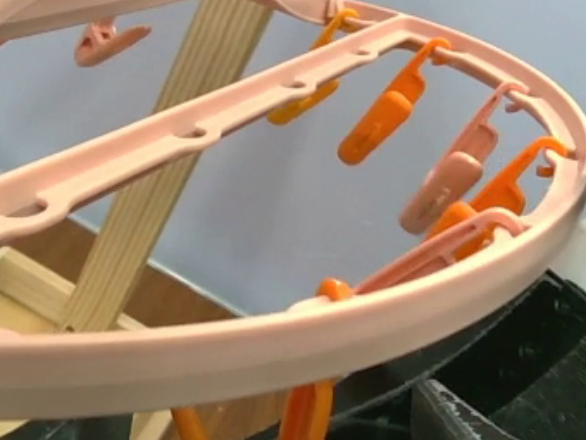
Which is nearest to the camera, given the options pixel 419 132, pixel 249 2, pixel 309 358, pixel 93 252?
pixel 309 358

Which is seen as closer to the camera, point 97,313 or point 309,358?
point 309,358

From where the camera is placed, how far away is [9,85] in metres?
0.832

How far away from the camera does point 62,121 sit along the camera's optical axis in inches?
32.90

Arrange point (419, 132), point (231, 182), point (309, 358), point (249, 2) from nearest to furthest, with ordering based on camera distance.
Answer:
point (309, 358) < point (249, 2) < point (419, 132) < point (231, 182)

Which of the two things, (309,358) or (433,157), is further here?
(433,157)

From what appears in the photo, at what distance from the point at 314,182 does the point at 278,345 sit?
676 mm

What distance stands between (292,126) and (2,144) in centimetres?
38.4

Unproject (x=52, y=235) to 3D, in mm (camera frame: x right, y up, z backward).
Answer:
(-279, -19, -784)

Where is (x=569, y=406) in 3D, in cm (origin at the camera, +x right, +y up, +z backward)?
(5.9, -4.0, -13.8)

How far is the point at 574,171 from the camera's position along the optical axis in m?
0.183

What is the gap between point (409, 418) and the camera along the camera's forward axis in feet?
0.540

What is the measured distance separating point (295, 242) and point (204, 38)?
0.381m

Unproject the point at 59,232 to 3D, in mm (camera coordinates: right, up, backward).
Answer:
(-275, -15, -796)

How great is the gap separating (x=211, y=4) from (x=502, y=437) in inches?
16.72

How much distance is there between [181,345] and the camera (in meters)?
0.111

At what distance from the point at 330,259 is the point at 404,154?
164 mm

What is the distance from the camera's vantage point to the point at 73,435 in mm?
109

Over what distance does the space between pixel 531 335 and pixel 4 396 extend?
4.83 inches

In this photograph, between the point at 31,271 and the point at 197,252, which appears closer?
the point at 31,271

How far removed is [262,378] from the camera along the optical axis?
116mm

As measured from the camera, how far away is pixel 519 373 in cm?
16.4

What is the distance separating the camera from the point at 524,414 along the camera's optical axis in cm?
14.2
